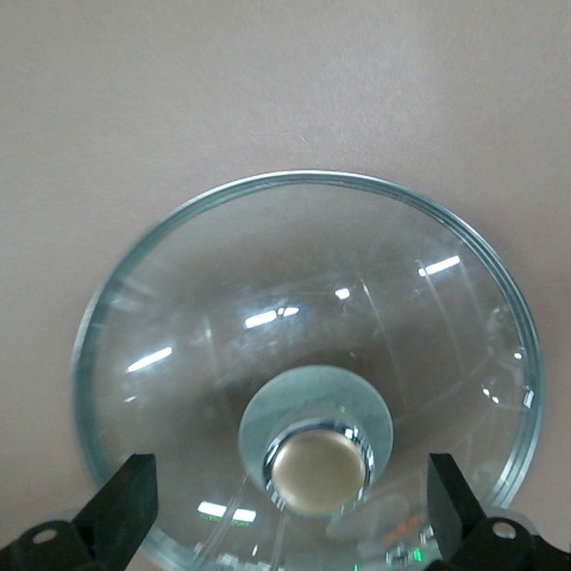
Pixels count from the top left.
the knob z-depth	0.18 metres
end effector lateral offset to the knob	0.01 metres right
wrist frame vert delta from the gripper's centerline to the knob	0.01 metres down
